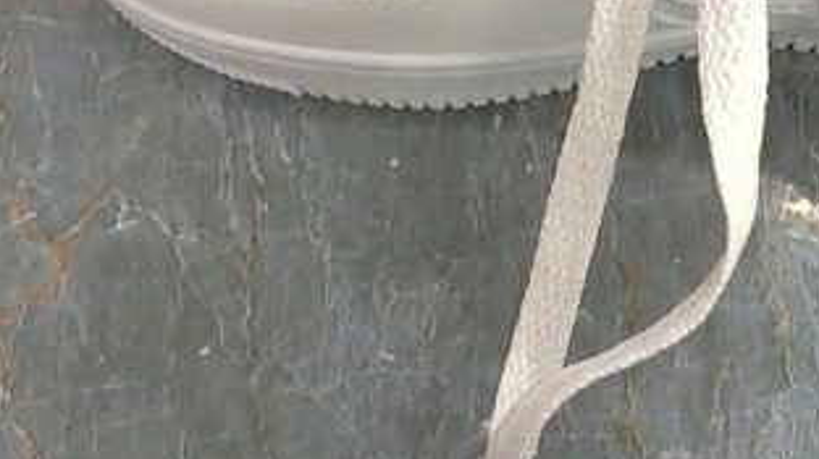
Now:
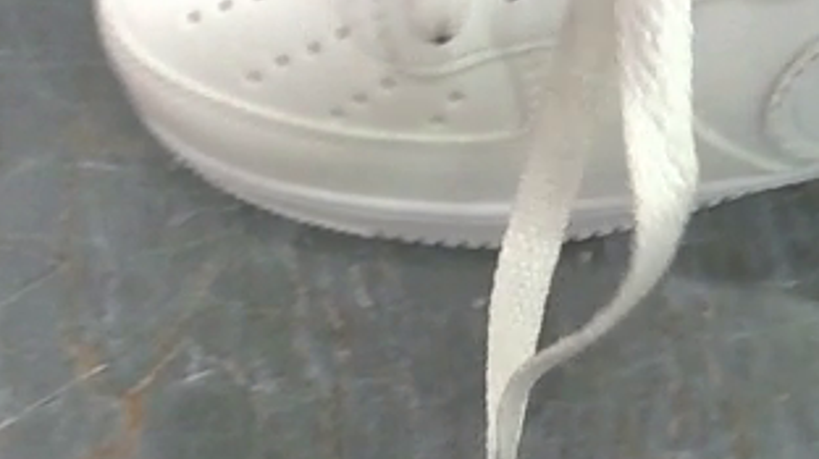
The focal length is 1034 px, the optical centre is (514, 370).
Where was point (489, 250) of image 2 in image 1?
[412, 114]
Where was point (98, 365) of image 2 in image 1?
[30, 212]
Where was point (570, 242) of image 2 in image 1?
[486, 106]
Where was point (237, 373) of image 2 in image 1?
[162, 223]
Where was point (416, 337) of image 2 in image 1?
[333, 193]
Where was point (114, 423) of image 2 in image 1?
[44, 267]
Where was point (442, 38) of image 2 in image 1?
out of view
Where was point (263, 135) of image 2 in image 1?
out of view
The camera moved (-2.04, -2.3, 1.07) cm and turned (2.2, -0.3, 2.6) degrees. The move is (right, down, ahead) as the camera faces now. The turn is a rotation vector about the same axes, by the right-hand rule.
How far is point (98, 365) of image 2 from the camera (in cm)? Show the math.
Match in image 1: (30, 212)
Lens distortion: small
Corrected for the turn = (30, 212) rotated by (-2.2, 0.3, -2.6) degrees = (33, 275)
Parallax in y = 275 - 365 = -90 px
Pixels from centre = 275 - 370 = -95 px
Depth = (focal length * move down - pixels from centre * move ahead) / parallax = (1034 * (-2.3) - (-95) * 1.07) / (-90) = (-2378.2 - (-101.65)) / (-90) = -2276.55 / (-90) = 25.3 cm
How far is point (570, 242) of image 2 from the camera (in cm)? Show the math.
Match in image 1: (486, 106)
Lens distortion: small
Corrected for the turn = (486, 106) rotated by (-2.2, 0.3, -2.6) degrees = (481, 149)
Parallax in y = 149 - 242 = -93 px
Pixels from centre = 149 - 370 = -221 px
Depth = (focal length * move down - pixels from centre * move ahead) / parallax = (1034 * (-2.3) - (-221) * 1.07) / (-93) = (-2378.2 - (-236.47)) / (-93) = -2141.73 / (-93) = 23.0 cm
